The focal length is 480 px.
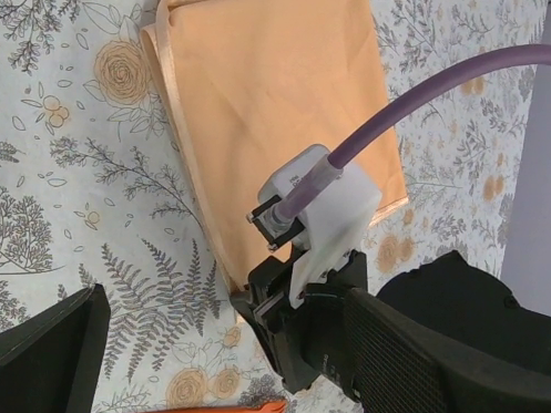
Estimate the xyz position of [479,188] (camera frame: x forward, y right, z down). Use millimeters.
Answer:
(720, 292, -24)

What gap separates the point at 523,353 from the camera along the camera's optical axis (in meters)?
0.177

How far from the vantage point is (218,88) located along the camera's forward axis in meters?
0.346

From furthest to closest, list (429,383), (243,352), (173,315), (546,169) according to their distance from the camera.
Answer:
(546,169), (243,352), (173,315), (429,383)

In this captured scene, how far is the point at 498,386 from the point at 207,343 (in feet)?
1.057

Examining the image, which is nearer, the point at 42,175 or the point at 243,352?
the point at 42,175

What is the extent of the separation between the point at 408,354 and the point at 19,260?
0.782ft

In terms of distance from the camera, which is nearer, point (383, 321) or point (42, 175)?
point (383, 321)

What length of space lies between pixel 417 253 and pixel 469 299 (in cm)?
42.2

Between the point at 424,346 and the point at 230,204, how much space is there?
0.286 m

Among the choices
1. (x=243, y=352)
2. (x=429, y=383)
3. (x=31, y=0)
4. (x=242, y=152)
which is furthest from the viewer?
(x=243, y=352)

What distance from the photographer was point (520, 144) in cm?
82.2

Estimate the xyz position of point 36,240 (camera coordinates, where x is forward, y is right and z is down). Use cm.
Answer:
(26.5, -14.0, 2.0)

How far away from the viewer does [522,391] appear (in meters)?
0.069

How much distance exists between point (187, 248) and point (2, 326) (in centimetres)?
13.5

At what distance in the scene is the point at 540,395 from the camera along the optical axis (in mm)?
63

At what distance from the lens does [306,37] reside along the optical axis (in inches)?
16.10

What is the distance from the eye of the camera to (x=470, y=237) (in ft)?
2.359

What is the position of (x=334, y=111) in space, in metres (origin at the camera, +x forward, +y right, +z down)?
(0.442, 0.052, -0.085)

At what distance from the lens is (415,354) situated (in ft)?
0.303

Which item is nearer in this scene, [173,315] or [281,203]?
[281,203]

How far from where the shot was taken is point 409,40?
1.770ft
